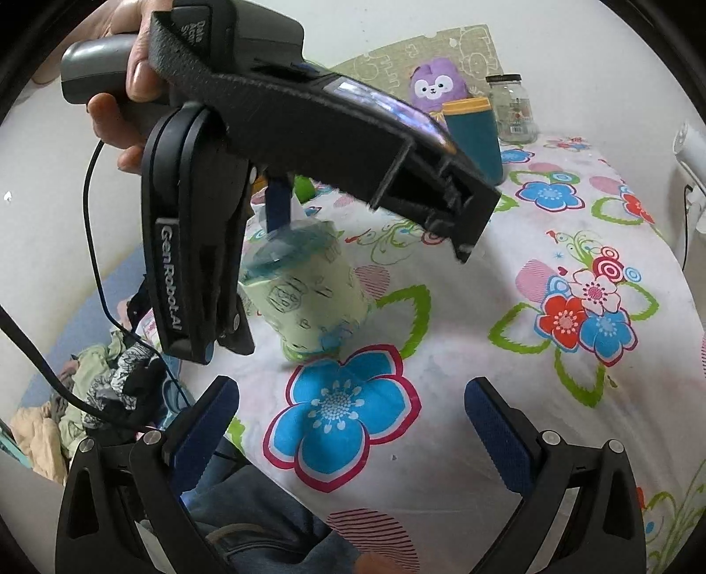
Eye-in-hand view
Question: The teal tumbler — depth?
Answer: The distance between the lens and the teal tumbler is 9.4 inches.

Question: width of the cup?
Answer: The true width of the cup is 2.4 inches.

Question: depth from camera for the cup
Answer: The cup appears at a camera distance of 5.8 inches.

Question: Report the depth value at the purple plush.
Answer: The distance from the camera to the purple plush is 16.7 inches.

Question: Estimate the real-world distance between the purple plush at (x=437, y=86) and the cup at (x=309, y=300).
Answer: The distance from the purple plush to the cup is 22.6 inches.

